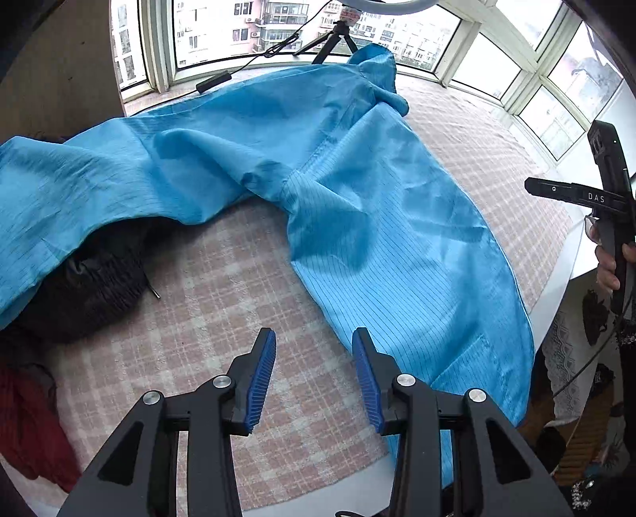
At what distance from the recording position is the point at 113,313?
0.163 meters

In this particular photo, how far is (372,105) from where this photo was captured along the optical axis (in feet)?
1.018

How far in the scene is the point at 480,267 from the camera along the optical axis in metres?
0.228

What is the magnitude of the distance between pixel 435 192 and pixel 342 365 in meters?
0.216

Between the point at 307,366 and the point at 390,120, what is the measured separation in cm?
31.8

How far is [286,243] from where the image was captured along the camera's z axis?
0.239 m

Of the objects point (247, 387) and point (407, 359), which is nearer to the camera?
point (247, 387)

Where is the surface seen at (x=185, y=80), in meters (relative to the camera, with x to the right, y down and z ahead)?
(-0.273, -0.399, 0.344)

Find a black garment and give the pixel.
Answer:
(92, 286)

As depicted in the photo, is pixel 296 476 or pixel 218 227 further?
pixel 218 227

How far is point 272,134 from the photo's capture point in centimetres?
28.3

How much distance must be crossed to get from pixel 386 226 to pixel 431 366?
0.462 ft

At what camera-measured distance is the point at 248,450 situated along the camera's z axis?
0.522ft

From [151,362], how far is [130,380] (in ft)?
0.102

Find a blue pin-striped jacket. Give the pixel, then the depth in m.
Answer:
[381, 222], 0.238 m

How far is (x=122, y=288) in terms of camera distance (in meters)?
0.157

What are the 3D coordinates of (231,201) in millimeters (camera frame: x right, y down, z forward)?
(-87, -71, 241)

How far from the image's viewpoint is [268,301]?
214 mm
